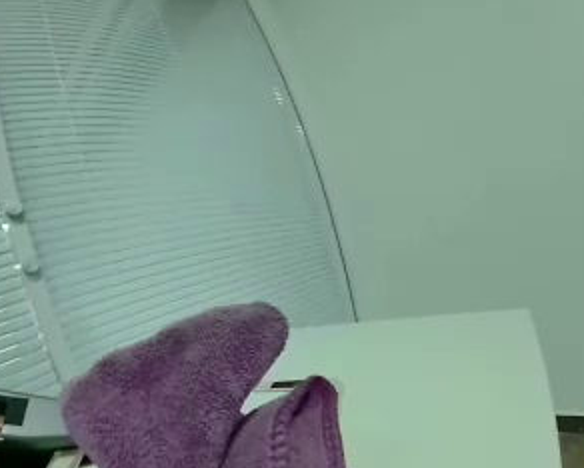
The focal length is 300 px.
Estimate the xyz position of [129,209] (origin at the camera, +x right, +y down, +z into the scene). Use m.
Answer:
(-0.346, -0.073, 0.619)

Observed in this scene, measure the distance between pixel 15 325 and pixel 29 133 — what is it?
15.57 inches

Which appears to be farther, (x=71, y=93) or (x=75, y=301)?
(x=71, y=93)

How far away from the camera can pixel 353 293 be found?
4.280 feet

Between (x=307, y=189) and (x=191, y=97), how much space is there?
22.19 inches

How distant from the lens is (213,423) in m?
0.071

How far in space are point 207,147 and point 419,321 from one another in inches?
28.10

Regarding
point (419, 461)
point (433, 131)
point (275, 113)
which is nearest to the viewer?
point (419, 461)

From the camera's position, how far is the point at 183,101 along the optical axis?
0.876m

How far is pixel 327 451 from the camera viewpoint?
0.077m

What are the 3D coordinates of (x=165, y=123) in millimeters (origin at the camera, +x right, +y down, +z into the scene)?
(-316, -312, 791)

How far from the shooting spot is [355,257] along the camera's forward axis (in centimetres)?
129.5

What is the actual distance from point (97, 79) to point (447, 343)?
37.05 inches

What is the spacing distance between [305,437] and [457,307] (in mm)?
1192

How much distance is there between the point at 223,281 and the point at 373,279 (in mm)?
702

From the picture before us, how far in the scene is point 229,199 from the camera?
2.920 feet

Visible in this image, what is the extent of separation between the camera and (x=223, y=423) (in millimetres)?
73

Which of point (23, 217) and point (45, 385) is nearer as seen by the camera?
point (45, 385)

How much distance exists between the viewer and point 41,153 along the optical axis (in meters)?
0.498

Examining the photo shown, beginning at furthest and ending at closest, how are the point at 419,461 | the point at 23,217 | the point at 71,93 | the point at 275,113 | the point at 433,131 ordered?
1. the point at 275,113
2. the point at 433,131
3. the point at 71,93
4. the point at 23,217
5. the point at 419,461

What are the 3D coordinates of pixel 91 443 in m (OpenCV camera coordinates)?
(-0.054, 0.055, 0.056)

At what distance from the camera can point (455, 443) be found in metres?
0.243

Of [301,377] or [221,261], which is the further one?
[221,261]
